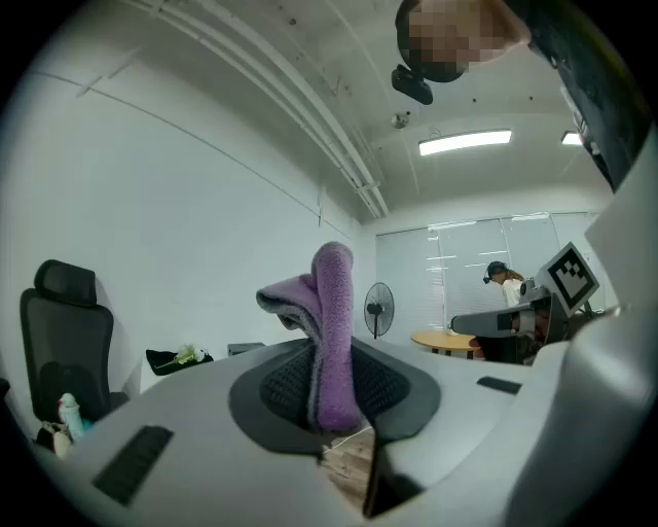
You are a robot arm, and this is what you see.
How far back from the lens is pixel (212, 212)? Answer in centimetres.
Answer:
Pixel (212, 212) sits about 83.8 cm away.
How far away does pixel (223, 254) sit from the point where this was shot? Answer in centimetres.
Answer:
About 90.6 cm.
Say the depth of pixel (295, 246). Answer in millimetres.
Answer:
That's 1457 mm.
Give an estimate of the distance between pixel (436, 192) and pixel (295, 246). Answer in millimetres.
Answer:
Close to 2491 mm.
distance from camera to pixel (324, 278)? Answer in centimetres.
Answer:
Depth: 11.2 cm.
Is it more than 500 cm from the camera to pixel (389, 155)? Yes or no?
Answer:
No
